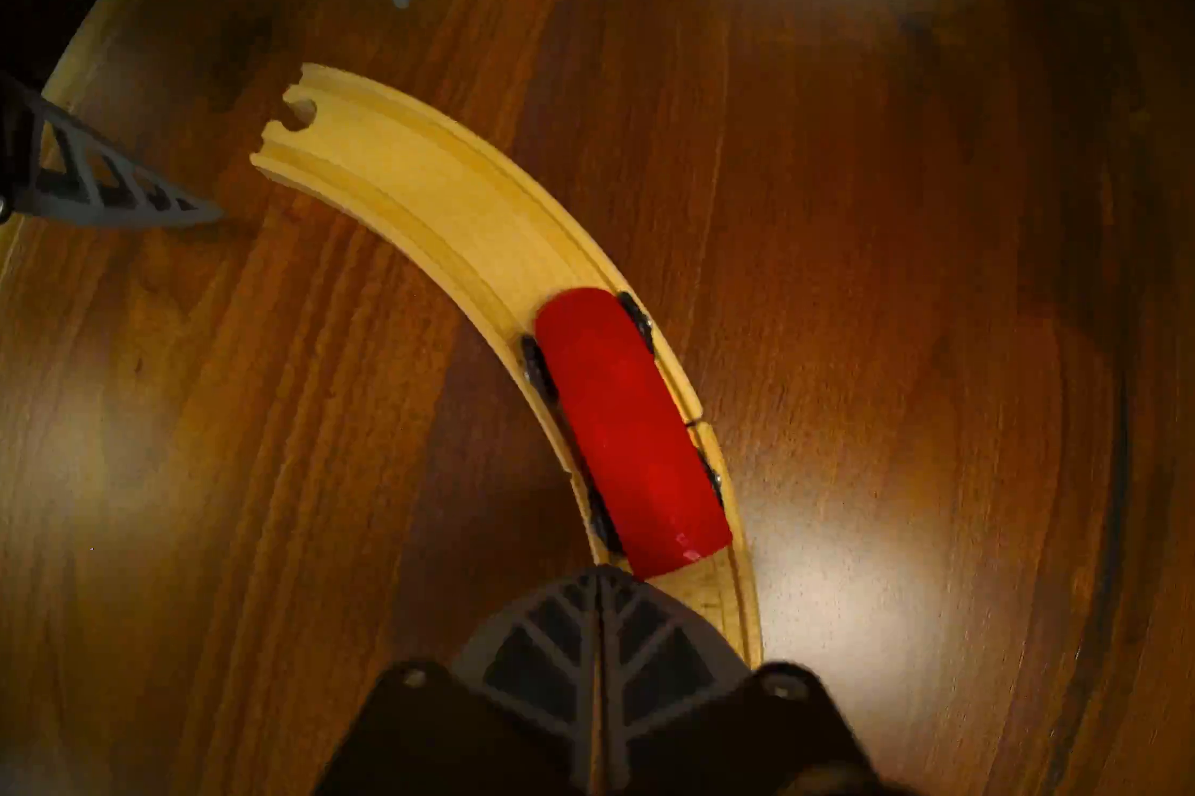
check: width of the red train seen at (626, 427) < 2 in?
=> Yes
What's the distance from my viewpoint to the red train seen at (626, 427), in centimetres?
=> It's roughly 12 cm from the lens.
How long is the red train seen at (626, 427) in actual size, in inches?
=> It's 3 in long.
